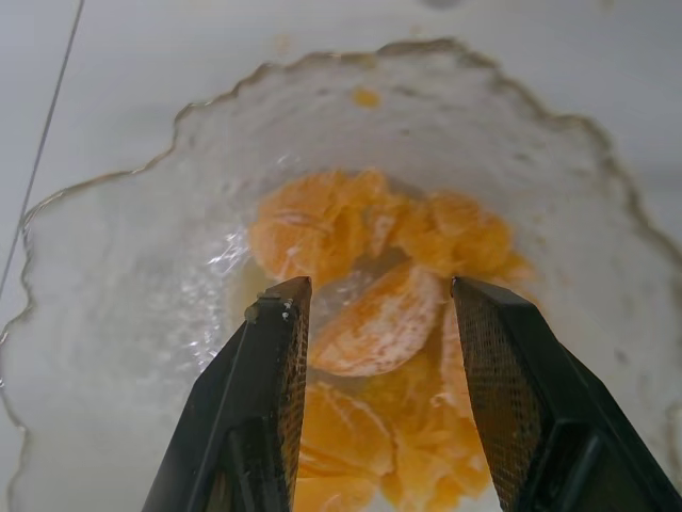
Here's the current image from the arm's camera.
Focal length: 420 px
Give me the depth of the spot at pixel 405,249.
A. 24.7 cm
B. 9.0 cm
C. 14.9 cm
C
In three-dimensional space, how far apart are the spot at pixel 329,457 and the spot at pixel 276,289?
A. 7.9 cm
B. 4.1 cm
A
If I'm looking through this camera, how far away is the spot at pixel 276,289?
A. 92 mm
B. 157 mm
A
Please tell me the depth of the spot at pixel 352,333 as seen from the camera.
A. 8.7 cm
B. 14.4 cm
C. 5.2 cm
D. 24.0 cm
B
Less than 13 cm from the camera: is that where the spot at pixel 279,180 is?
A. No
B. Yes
A
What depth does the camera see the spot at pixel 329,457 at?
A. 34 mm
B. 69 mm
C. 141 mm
C
